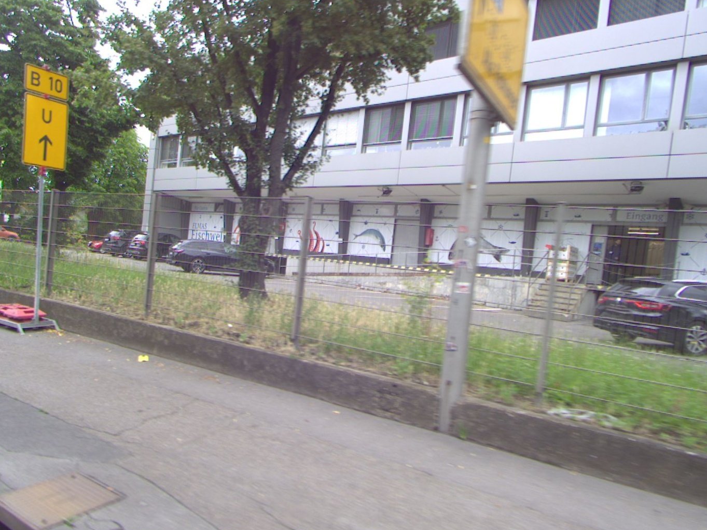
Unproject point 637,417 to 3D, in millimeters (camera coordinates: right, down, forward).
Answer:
(2168, 1125, 3934)

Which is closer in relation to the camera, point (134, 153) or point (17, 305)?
point (17, 305)

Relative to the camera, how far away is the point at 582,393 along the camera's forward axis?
4.22 metres

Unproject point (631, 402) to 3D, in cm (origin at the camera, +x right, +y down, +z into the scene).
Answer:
(227, 108, 421)

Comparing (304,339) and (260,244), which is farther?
(260,244)

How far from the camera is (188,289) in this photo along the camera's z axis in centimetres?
850

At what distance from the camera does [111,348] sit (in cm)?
649

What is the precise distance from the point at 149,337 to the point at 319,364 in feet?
8.54

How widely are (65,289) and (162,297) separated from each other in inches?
78.1

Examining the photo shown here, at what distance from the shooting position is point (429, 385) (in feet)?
15.1

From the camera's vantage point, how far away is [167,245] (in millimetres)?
6535

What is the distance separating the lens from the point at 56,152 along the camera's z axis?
7080 mm

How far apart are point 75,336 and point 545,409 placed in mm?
6191

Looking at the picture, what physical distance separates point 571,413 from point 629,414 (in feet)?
1.43

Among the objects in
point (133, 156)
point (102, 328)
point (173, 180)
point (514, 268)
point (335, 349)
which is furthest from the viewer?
point (133, 156)

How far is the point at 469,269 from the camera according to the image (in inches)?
169

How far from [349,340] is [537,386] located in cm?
202

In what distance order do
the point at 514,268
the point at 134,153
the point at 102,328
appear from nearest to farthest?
the point at 102,328 → the point at 514,268 → the point at 134,153

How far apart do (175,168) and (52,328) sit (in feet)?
89.9

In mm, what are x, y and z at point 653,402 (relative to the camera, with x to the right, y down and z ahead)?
(2409, 1068, 4150)

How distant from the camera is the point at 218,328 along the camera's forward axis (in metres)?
6.22

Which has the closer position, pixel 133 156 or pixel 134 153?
pixel 134 153

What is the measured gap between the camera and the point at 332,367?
4983 millimetres
